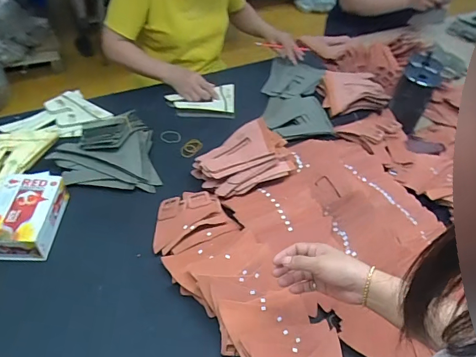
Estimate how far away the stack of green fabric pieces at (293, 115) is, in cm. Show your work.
Endpoints: (264, 119), (328, 117)
Real size: about 18.1 cm
Size in the image = sqrt((328 - 264)^2 + (119 - 117)^2) = 64 px
Focal length: about 370 px
Distance = focal length * real size / size in the image = 370 * 18.1 / 64 = 104.6 cm
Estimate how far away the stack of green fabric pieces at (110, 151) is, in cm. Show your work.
Endpoints: (44, 158), (150, 158)
Real size: about 23.9 cm
Size in the image = 150 - 44 = 106 px
Distance = focal length * real size / size in the image = 370 * 23.9 / 106 = 83.4 cm
